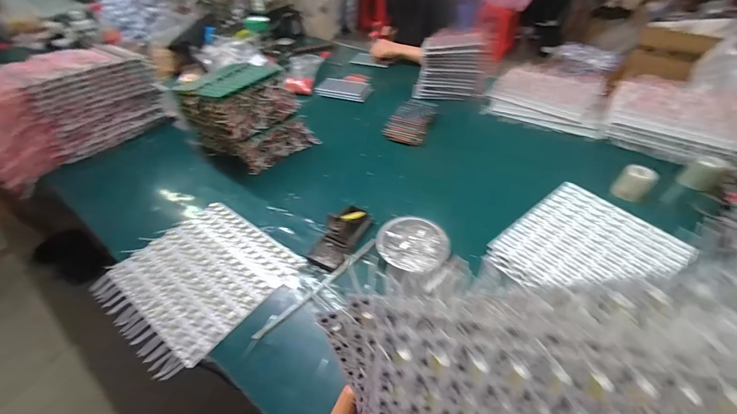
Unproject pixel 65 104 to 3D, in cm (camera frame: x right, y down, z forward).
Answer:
(-80.8, -27.5, 82.8)

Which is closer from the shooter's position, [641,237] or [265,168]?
[641,237]

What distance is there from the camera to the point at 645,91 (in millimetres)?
883

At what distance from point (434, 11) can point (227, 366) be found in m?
1.393

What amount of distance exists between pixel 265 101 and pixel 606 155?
888 millimetres

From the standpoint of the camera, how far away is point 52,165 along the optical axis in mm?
879

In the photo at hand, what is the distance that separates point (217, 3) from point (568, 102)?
1459 millimetres

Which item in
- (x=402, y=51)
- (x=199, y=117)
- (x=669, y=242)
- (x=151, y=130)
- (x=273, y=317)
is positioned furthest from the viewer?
(x=402, y=51)

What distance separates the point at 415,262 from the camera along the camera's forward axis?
0.569 metres

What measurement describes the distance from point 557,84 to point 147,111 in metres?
1.346

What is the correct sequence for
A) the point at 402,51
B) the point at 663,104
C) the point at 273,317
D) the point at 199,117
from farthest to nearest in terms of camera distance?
1. the point at 402,51
2. the point at 663,104
3. the point at 199,117
4. the point at 273,317

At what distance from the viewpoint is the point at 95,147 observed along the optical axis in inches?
37.07

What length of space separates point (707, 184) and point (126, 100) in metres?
1.485

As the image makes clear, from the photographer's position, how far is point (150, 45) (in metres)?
1.052

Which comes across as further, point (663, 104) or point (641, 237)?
point (663, 104)

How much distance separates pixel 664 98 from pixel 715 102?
0.493 feet

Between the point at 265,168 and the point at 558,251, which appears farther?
the point at 265,168

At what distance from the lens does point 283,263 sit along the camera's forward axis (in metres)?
0.594

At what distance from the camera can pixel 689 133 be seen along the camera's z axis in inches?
30.96

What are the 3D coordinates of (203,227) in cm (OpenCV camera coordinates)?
(-35.8, 4.4, 67.2)

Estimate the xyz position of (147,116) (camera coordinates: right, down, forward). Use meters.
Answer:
(-0.714, -0.291, 1.002)

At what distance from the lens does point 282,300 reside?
0.542 m

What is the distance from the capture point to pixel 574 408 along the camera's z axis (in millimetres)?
195
